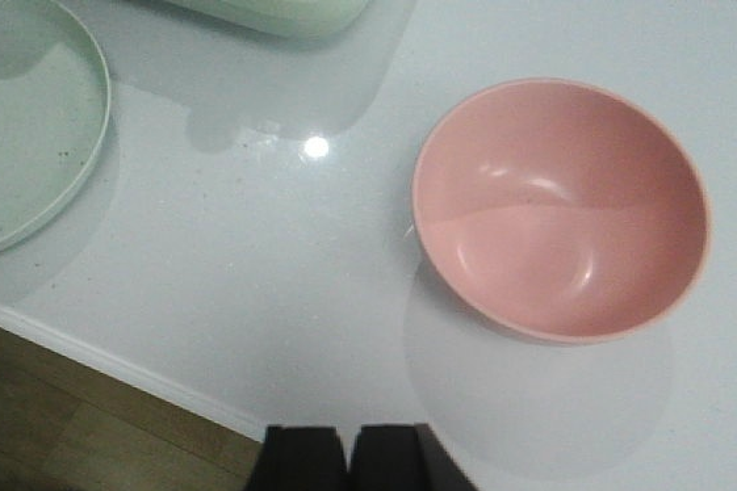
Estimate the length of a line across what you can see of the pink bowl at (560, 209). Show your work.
Real size ~ 13.2 cm
Edge pixels: (435, 127), (684, 293)
Apparent size = sqrt((684 - 435)**2 + (293 - 127)**2) = 299 px
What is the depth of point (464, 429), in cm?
31.6
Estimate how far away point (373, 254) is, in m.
0.349
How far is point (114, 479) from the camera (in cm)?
106.3
